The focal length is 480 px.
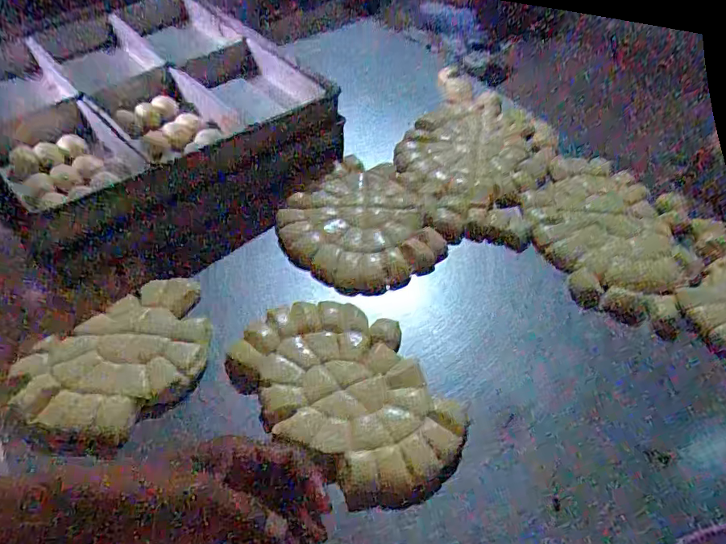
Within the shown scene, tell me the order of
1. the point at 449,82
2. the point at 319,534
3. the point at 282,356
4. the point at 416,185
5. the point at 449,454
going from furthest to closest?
the point at 449,82 → the point at 416,185 → the point at 282,356 → the point at 449,454 → the point at 319,534

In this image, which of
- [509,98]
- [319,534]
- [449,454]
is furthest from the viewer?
[509,98]

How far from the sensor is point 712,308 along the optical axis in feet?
1.89

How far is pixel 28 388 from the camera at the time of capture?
495 mm

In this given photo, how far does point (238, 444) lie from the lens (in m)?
0.47

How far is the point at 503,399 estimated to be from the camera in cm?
52.4

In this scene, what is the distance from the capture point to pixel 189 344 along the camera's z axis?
1.737 feet

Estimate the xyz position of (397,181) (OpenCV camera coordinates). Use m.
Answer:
(0.050, -0.131, 0.700)

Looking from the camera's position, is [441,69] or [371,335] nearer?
[371,335]

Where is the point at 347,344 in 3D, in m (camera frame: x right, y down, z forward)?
(-0.017, 0.081, 0.534)

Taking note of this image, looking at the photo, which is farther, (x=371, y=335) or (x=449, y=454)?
(x=371, y=335)

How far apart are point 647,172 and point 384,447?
0.55 m

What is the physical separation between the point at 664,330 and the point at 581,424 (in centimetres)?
16.8

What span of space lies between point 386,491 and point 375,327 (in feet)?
0.57

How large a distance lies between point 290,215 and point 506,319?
30.8 centimetres

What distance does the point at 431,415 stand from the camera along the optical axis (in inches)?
19.12

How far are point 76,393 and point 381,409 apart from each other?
310 mm

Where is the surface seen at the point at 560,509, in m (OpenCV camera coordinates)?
(0.183, 0.221, 0.449)

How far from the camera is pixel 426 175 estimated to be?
0.71 m

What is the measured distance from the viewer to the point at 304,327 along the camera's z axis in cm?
54.8

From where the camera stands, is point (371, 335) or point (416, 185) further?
point (416, 185)

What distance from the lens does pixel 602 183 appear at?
2.323ft

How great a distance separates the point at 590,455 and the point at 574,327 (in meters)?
0.16
